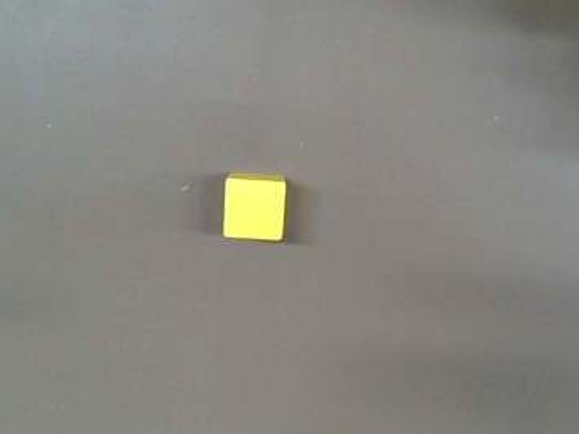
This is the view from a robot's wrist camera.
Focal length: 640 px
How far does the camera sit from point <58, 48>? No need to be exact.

Estimated at 22 inches.

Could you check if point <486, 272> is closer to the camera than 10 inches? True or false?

false

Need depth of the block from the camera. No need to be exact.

Around 21 inches.

